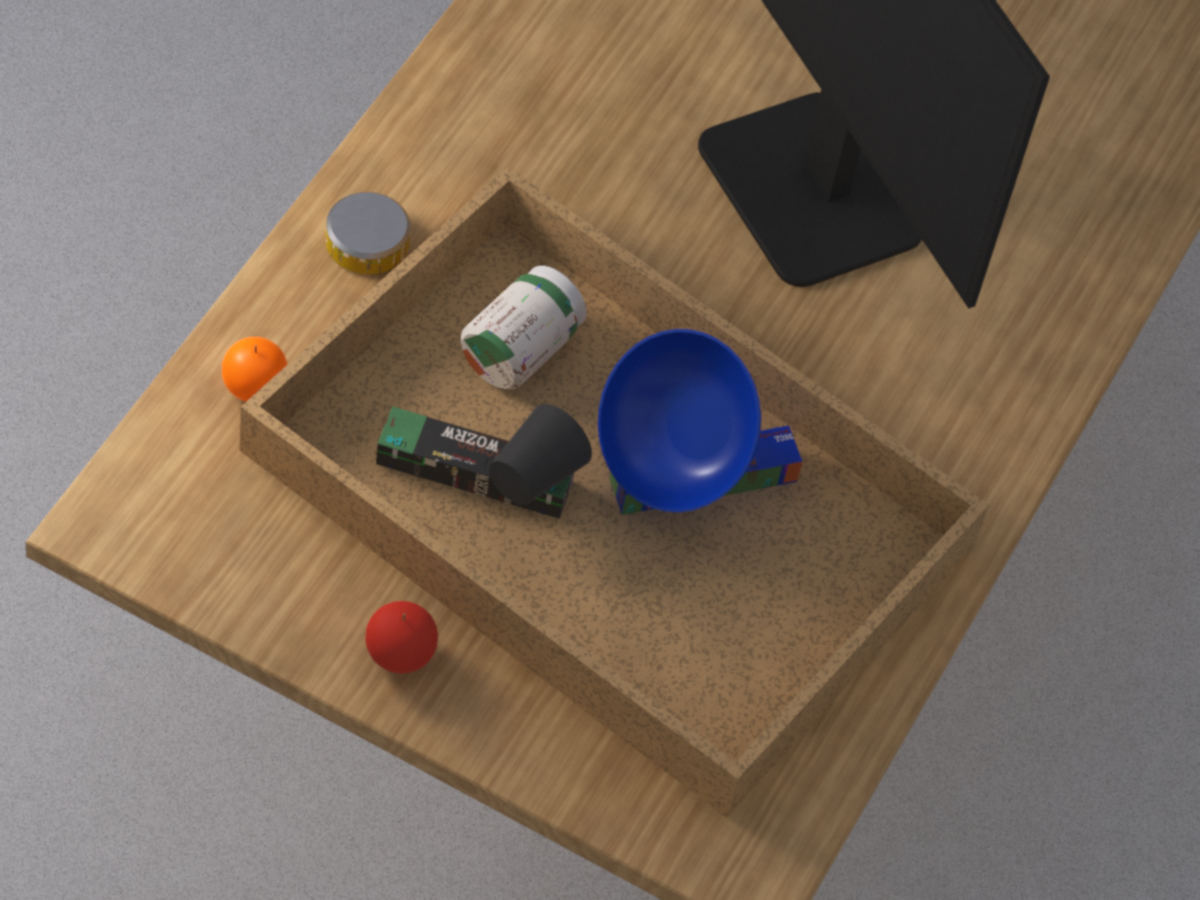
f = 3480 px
Q: Estimate the camera's range to the cup near (540, 455).
a: 3.28 meters
b: 2.18 meters
c: 1.44 meters
A: a
Q: Along the viewing direction, how far away is the box near (453, 458)?
a: 7.15 meters
b: 3.35 meters
A: b
Q: Along the viewing direction, how far away is the monitor near (913, 122)?
a: 3.35 meters
b: 5.93 meters
A: a
Q: For this image, is the camera closer to point (244, 357) or not, when compared with point (1183, 380)?
a: Yes
b: No
A: a
Q: So how far away from us is point (807, 814) in this picture?
a: 3.22 meters
b: 12.79 meters
c: 25.51 meters
d: 6.42 meters
A: a
Q: How far does the box near (453, 458) sit from the can near (367, 233)?
a: 0.10 meters
b: 0.17 meters
c: 0.49 meters
d: 0.28 meters
A: d
Q: Please tell me the depth of the can near (367, 233) as seen from the camera.
a: 12.96 meters
b: 5.41 meters
c: 8.37 meters
d: 3.49 meters
A: d
